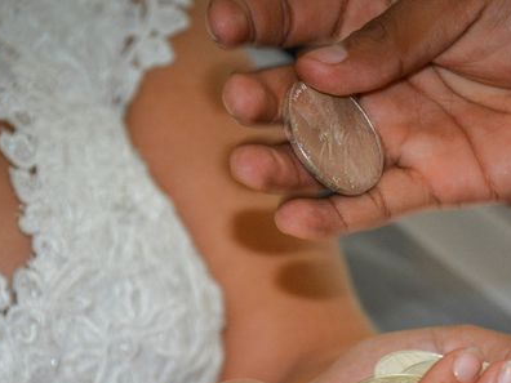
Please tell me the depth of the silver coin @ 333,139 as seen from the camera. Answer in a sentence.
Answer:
Measured from the camera, the silver coin @ 333,139 is 44.1 centimetres away.
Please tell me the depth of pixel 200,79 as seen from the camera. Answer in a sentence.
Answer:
Measured from the camera, pixel 200,79 is 53.8 centimetres away.
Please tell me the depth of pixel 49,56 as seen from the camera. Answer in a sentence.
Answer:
Measured from the camera, pixel 49,56 is 52.2 centimetres away.
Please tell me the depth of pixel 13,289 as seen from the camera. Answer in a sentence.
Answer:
Measured from the camera, pixel 13,289 is 48.0 centimetres away.
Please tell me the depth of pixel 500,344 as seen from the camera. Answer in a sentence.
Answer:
Measured from the camera, pixel 500,344 is 42.7 centimetres away.
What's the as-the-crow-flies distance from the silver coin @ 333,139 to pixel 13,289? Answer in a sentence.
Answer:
The Euclidean distance from the silver coin @ 333,139 to pixel 13,289 measures 11.3 centimetres.
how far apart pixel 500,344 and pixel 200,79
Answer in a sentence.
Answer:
The real-world distance between pixel 500,344 and pixel 200,79 is approximately 16.9 centimetres.
